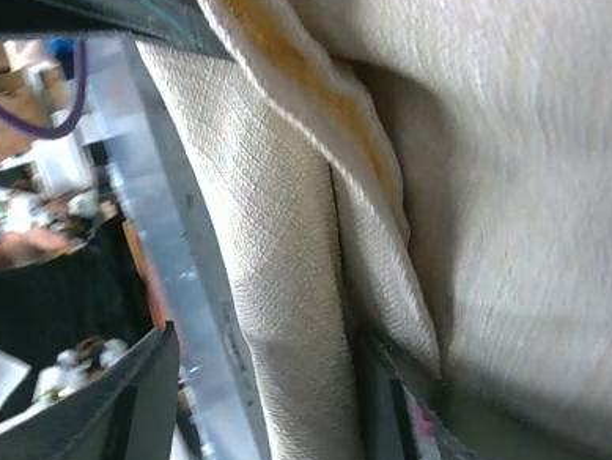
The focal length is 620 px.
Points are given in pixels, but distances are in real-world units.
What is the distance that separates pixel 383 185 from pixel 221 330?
0.26 meters

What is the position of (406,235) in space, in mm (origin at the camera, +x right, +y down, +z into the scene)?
(19, 1, 117)

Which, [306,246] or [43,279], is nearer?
[306,246]

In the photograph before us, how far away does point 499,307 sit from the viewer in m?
0.10

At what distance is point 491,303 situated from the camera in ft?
0.34

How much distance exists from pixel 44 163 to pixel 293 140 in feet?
3.04

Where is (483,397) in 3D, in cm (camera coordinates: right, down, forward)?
(3.2, 3.1, 11.3)

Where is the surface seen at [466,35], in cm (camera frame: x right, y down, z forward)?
(2.2, -2.7, 8.6)

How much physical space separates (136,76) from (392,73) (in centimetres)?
27.5

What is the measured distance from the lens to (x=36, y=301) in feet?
3.23

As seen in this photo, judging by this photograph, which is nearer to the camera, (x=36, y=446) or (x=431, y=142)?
(x=36, y=446)

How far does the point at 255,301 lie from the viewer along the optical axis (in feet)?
0.43

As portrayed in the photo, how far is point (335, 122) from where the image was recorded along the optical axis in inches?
4.23

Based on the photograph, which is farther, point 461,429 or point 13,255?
point 13,255

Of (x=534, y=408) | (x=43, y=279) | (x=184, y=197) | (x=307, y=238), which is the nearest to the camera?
(x=534, y=408)

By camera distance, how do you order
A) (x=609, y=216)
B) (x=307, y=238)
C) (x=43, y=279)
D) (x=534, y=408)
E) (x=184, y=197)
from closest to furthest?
(x=609, y=216) < (x=534, y=408) < (x=307, y=238) < (x=184, y=197) < (x=43, y=279)

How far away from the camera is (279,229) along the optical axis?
0.411 feet

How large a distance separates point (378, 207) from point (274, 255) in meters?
0.03

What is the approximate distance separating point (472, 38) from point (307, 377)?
0.07 metres

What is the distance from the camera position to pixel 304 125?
0.10m

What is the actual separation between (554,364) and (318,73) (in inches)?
2.35

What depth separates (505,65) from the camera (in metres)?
0.08

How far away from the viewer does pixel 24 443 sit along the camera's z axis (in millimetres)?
79
